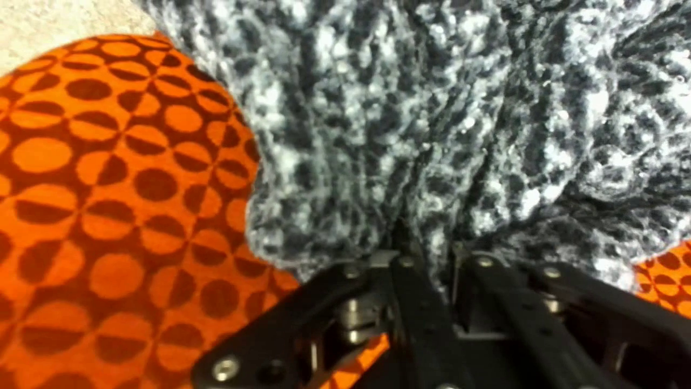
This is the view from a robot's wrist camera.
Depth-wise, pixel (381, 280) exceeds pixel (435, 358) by 4.4 cm.
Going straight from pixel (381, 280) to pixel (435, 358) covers 4.5 cm.
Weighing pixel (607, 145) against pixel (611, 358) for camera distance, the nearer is pixel (611, 358).
